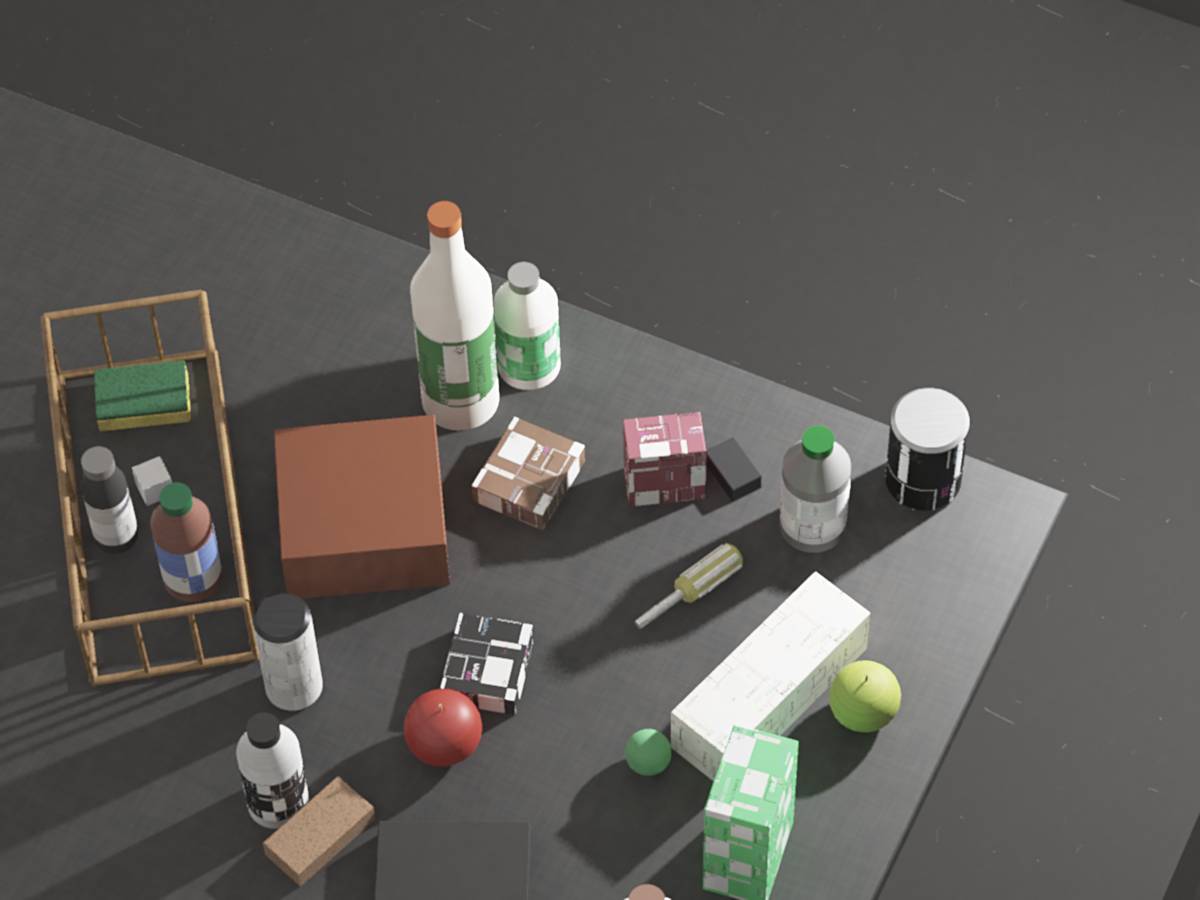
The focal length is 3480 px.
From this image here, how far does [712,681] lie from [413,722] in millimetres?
276

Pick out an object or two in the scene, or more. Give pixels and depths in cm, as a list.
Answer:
- box (361, 507): 329.2 cm

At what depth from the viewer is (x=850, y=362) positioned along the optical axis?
4.316 meters

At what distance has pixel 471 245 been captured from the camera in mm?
4425

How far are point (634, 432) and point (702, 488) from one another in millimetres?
95

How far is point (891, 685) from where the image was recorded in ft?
10.503

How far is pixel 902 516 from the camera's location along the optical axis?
336.4cm

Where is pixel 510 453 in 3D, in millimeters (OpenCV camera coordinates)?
(-87, 3, 3378)

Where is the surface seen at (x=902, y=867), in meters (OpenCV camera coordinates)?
(0.342, 0.472, 3.934)

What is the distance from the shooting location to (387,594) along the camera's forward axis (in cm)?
332.6

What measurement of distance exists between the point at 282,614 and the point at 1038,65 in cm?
178.0

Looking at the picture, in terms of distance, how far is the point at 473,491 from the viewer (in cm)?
336.6

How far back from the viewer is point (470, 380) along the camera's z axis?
336.1 cm

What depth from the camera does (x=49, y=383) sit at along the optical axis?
3.334m

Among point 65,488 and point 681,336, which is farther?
point 681,336

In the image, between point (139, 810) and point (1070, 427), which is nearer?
point (139, 810)

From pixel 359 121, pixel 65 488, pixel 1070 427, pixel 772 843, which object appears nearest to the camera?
pixel 772 843

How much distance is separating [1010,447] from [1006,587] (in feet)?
3.086
